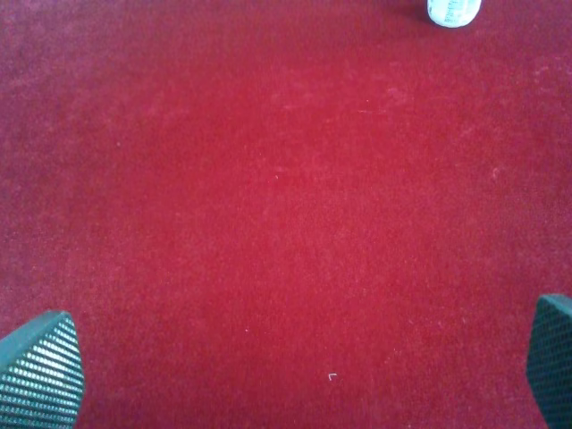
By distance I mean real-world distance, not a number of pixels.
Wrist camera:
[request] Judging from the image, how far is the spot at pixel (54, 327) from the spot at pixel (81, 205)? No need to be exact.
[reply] 356 mm.
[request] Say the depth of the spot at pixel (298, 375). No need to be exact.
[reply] 362 mm.
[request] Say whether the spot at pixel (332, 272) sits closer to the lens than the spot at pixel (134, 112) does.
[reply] Yes.
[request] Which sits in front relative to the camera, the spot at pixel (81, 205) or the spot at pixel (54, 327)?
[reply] The spot at pixel (54, 327).
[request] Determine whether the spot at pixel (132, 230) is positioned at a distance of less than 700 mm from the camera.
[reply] Yes.
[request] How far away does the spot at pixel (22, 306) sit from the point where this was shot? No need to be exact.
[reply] 393 mm.
